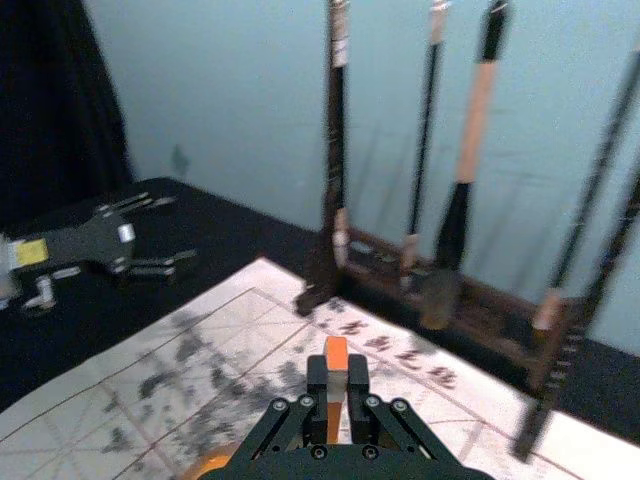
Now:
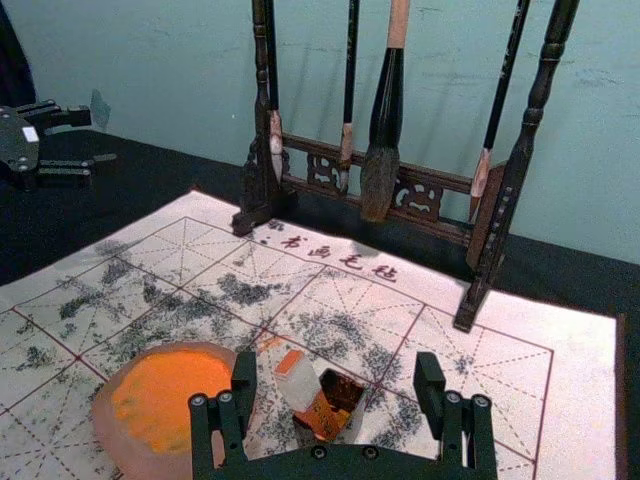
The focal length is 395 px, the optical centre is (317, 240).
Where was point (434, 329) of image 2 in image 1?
[491, 455]
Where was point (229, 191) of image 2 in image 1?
[293, 260]
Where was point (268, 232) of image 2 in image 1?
[328, 313]
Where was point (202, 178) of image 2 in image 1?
[268, 243]
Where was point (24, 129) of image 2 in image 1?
[121, 228]
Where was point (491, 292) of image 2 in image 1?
[556, 415]
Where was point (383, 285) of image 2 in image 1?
[440, 393]
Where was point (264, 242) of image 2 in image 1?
[323, 326]
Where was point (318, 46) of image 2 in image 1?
[387, 132]
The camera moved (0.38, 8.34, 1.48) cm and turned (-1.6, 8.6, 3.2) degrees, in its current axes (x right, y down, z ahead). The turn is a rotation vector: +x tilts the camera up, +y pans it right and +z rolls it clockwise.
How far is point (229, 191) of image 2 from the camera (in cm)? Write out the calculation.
Match in image 1: (293, 260)
Lens distortion: small
Without the rotation = (293, 260) rotated by (1.6, -8.6, -3.2) degrees = (233, 252)
Disparity in y = 252 − 191 = 61 px
Pixels from centre = 252 − 240 = 12 px
Depth = (focal length × move down − pixels from centre × move ahead) / disparity = (395 × 8.34 − 12 × 1.48) / 61 = (3294.3 − 17.76) / 61 = 3276.54 / 61 = 53.7 cm
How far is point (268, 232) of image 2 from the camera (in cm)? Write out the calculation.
Match in image 1: (328, 313)
Lens distortion: small
Without the rotation = (328, 313) rotated by (1.6, -8.6, -3.2) degrees = (272, 303)
Disparity in y = 303 − 232 = 71 px
Pixels from centre = 303 − 240 = 63 px
Depth = (focal length × move down − pixels from centre × move ahead) / disparity = (395 × 8.34 − 63 × 1.48) / 71 = (3294.3 − 93.24) / 71 = 3201.06 / 71 = 45.1 cm
